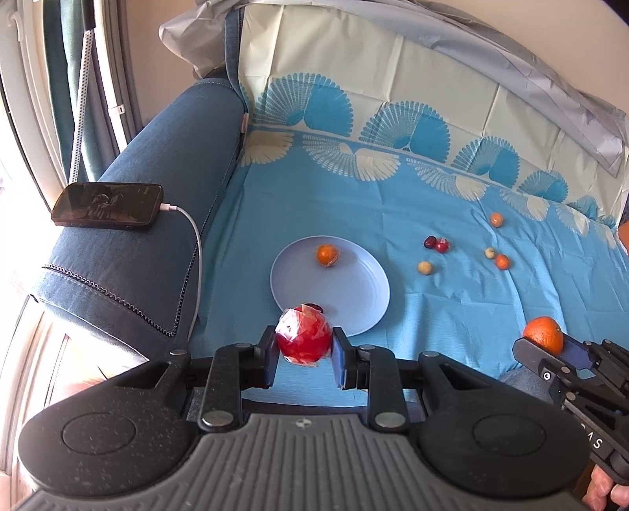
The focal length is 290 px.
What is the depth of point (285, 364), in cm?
40.9
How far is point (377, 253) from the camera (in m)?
0.568
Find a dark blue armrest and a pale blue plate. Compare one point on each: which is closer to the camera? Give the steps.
Dark blue armrest: pixel (127, 284), depth ~ 29.2 cm
Pale blue plate: pixel (352, 291), depth ~ 49.5 cm
Compare the depths: 29.2 < 49.5
Answer: dark blue armrest
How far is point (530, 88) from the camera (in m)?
0.566
